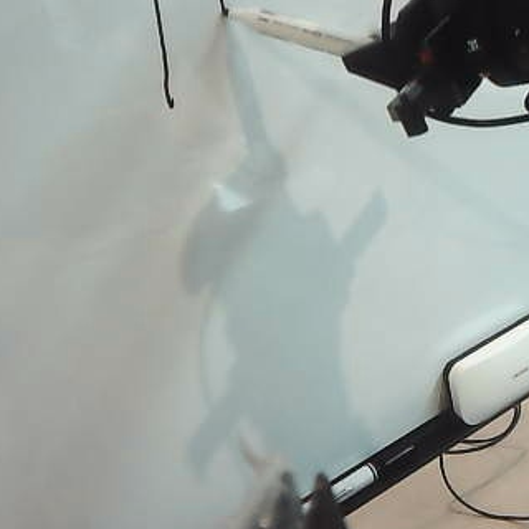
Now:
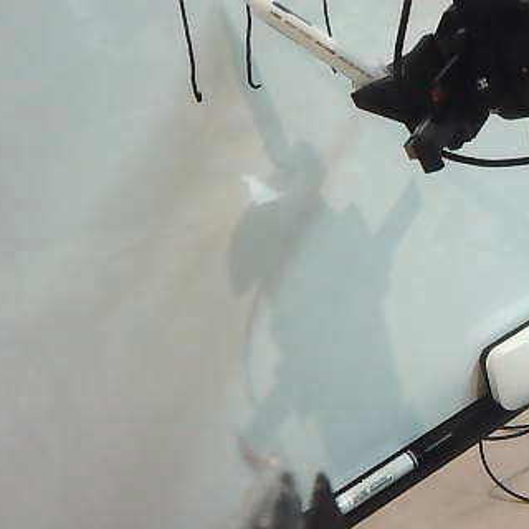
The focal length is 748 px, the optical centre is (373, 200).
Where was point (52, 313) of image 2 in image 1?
[12, 316]
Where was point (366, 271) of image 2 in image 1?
[333, 283]
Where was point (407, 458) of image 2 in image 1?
[368, 471]
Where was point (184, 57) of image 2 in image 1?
[157, 62]
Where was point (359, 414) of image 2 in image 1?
[321, 425]
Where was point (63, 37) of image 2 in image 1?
[35, 38]
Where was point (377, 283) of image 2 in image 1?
[344, 295]
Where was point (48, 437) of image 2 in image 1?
[4, 442]
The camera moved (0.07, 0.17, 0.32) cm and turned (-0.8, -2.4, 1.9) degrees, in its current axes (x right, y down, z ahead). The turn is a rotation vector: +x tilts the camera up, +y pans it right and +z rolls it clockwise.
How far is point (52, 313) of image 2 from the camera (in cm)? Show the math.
Match in image 1: (12, 316)
Lens distortion: small
Corrected for the turn = (12, 316) rotated by (0.8, 2.4, -1.9) degrees = (54, 314)
Parallax in x = 54 - 52 = 2 px, too small to triangulate
Depth ≈ 46.5 cm
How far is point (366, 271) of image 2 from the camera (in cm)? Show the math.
Match in image 1: (333, 283)
Lens distortion: small
Corrected for the turn = (333, 283) rotated by (0.8, 2.4, -1.9) degrees = (367, 273)
Parallax in y = 273 - 271 = 2 px, too small to triangulate
Depth ≈ 58.7 cm
